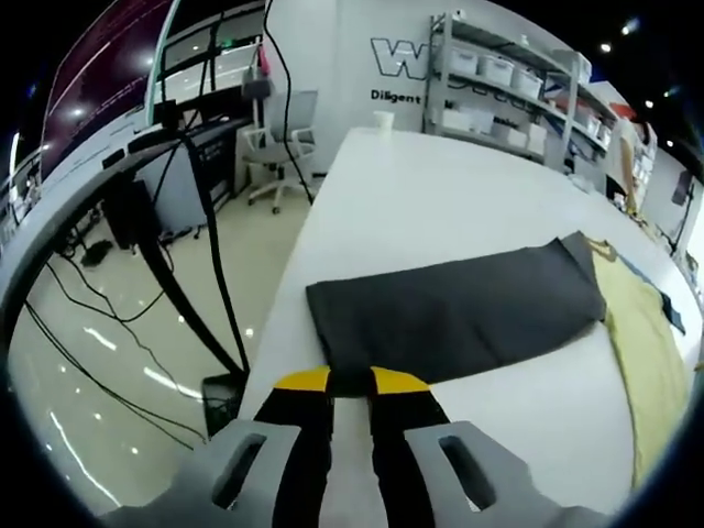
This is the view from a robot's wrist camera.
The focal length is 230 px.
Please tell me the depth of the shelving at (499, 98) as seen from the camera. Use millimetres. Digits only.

1788

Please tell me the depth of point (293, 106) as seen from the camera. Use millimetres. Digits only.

1625

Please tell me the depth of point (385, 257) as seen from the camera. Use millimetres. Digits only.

216

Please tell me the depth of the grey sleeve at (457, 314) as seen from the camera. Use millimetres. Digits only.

164

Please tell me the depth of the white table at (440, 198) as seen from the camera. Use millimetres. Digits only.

326

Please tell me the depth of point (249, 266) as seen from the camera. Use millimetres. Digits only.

1294

